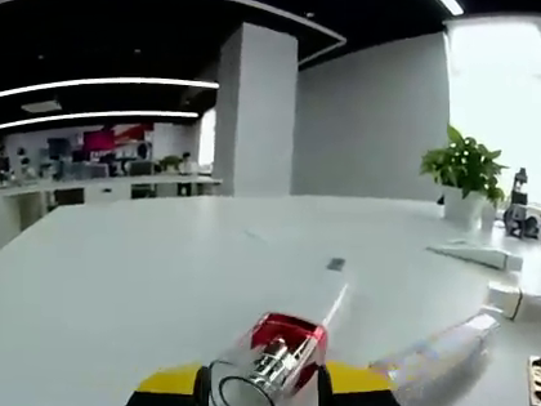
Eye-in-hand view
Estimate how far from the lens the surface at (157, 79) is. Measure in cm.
399.1cm
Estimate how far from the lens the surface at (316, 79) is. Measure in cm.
370.8cm
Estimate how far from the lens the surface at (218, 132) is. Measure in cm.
311.3cm
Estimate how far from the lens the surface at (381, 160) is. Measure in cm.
279.1cm
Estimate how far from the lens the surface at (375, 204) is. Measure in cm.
107.2cm
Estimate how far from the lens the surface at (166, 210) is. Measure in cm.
64.3cm
